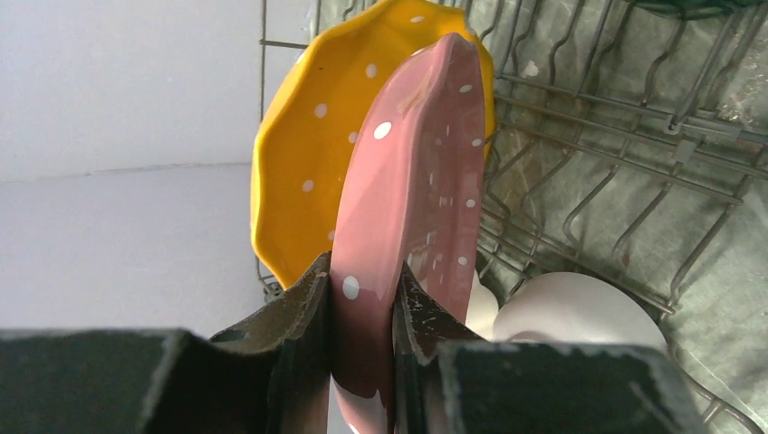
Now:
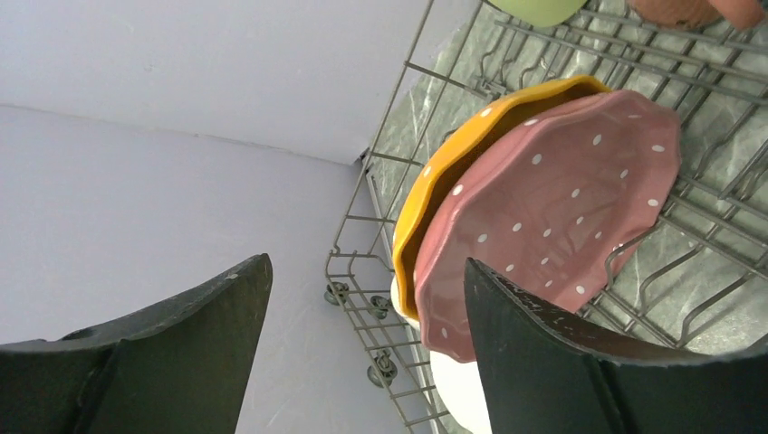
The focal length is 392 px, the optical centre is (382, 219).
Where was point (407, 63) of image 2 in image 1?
[263, 42]
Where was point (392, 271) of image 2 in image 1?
hidden
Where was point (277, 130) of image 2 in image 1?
[175, 146]
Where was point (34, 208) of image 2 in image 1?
out of view
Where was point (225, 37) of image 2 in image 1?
[68, 63]
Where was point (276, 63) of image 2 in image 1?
[140, 77]
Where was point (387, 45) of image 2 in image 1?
[251, 28]
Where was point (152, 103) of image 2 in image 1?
[21, 153]
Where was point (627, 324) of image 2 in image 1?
[531, 245]
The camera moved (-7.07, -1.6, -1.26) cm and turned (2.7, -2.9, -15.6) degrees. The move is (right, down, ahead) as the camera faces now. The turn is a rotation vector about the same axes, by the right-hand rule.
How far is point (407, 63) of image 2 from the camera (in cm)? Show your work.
Match in image 1: (263, 42)
Lens distortion: small
With the camera's turn undone = (263, 42) rotated by (-2.7, 2.9, 15.6) degrees = (334, 44)
Parallax in x = 334 - 407 = -73 px
Pixels from centre = 334 - 382 = -48 px
Depth = (focal length × move right - pixels from centre × move ahead) / parallax = (392 × (-7.07) - (-48) × (-1.26)) / (-73) = (-2771.44 - 60.48) / (-73) = -2831.92 / (-73) = 38.8 cm
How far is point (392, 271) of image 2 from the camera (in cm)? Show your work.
Match in image 1: hidden, so can't triangulate
Estimated depth ≈ 54.2 cm
